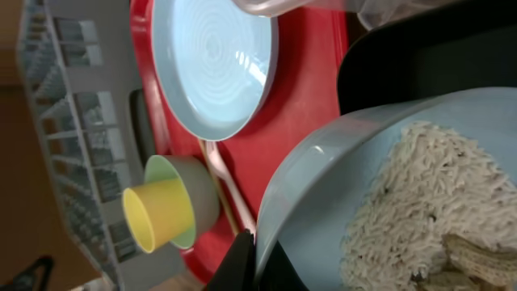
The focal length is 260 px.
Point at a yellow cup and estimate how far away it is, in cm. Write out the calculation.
Location: (158, 212)
Edges: (150, 183), (167, 241)
Span in the image = sqrt((167 - 150)^2 + (241 - 183)^2) = 60 px
Real span: about 6.4 cm
Depth = focal length * real span / span in the image = 260 * 6.4 / 60 = 27.7 cm
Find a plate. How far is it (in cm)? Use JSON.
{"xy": [214, 43], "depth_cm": 25.1}
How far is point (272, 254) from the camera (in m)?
0.07
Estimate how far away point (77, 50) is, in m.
0.34
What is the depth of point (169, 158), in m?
0.30
